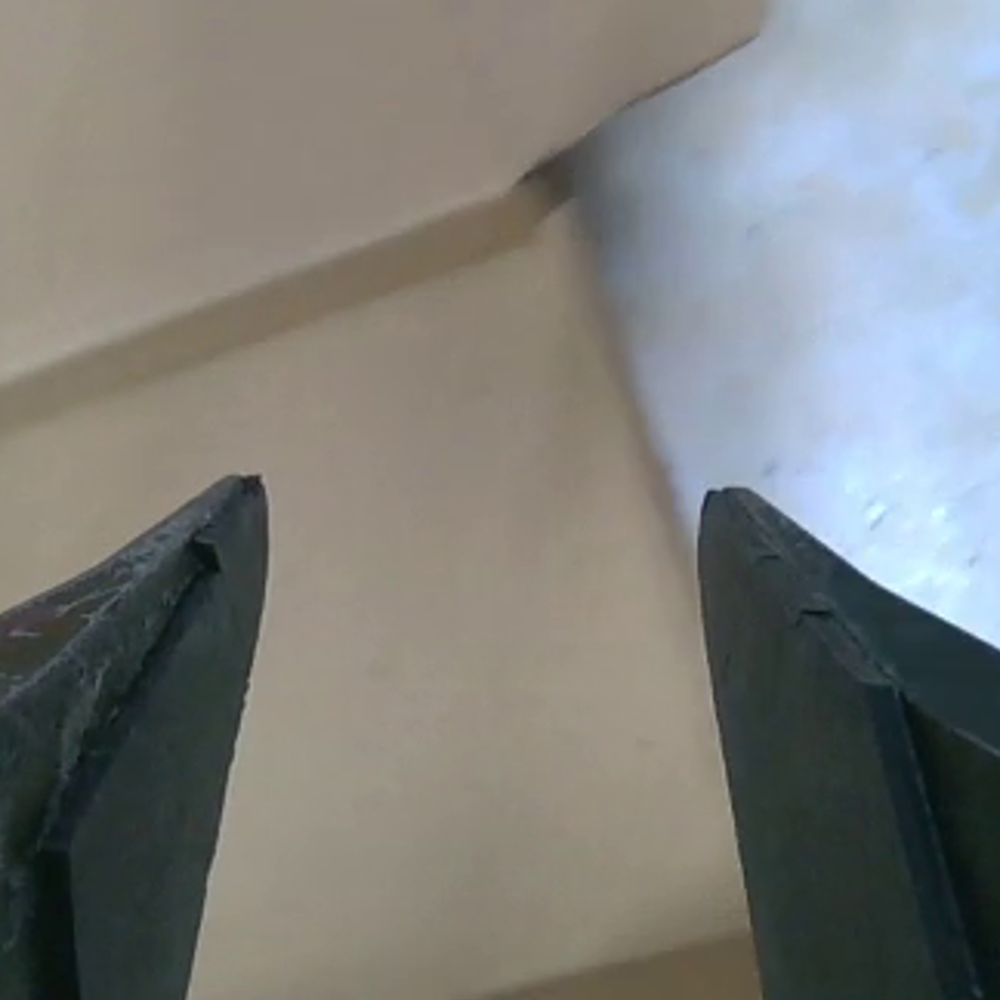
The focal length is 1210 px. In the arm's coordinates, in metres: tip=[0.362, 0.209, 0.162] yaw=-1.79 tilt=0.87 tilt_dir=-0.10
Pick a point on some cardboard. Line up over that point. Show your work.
Cardboard: pixel (476, 810)
Going straight down, the gripper lands at: (561, 430)
Offset right in the picture ≈ -0.022 m
Offset up in the picture ≈ -0.096 m
Picture right, in the arm's axes = (cos(yaw), sin(yaw)) = (cos(-1.79), sin(-1.79)) = (-0.217, -0.976)
Picture up, in the arm's axes = (-sin(yaw), cos(yaw)) = (0.976, -0.217)
Move = offset right × picture right + offset up × picture up = -0.022 × (-0.217, -0.976) + (-0.096) × (0.976, -0.217) = (-0.089, 0.042) m
New position = tip + move = (0.362, 0.209) + (-0.089, 0.042) = (0.273, 0.251) m
Length of the move = √((-0.089)² + 0.042²) = 0.098 m
Lined up already (within 0.02 m)? 0.098 ≥ 0.02, so no
